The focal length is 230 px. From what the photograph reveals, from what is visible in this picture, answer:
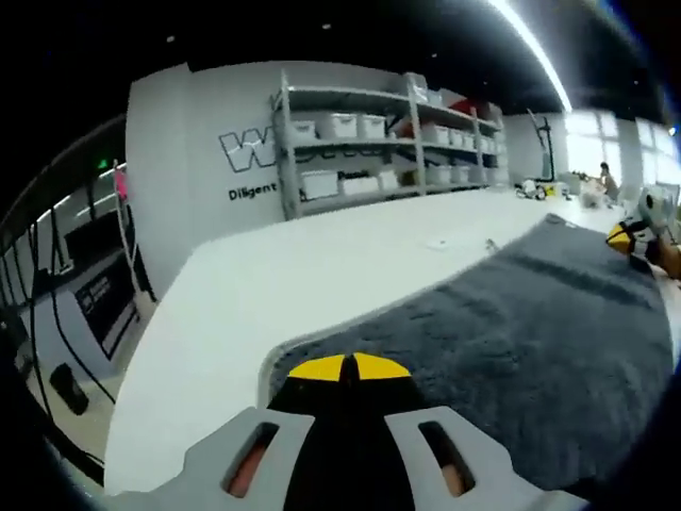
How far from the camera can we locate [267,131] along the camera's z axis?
2.166m

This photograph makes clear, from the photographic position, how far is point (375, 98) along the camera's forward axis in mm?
2088

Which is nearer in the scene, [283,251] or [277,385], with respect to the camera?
[277,385]

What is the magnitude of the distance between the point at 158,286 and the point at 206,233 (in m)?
0.830

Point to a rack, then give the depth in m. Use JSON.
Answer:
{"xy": [415, 138], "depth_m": 2.301}

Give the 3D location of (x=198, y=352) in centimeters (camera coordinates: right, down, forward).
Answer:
(-14.5, 9.8, 17.4)

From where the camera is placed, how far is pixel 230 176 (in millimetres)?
2103

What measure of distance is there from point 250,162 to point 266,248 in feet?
6.935

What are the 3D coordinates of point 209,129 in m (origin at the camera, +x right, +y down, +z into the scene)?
(-1.450, -1.339, 1.832)

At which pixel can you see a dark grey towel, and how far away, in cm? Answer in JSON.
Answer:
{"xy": [511, 330], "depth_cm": 14.1}

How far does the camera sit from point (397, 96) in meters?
2.067

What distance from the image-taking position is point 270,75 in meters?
1.956

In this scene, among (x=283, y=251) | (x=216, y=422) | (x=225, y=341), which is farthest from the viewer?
(x=283, y=251)

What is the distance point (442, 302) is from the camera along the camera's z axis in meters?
0.199

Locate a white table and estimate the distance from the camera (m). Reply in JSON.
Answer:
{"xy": [320, 266], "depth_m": 0.358}

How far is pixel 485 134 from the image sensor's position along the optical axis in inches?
145.56

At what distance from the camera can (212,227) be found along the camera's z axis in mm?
2122

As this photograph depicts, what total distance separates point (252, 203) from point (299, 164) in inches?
27.42

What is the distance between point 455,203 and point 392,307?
0.752m

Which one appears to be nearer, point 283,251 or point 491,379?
point 491,379
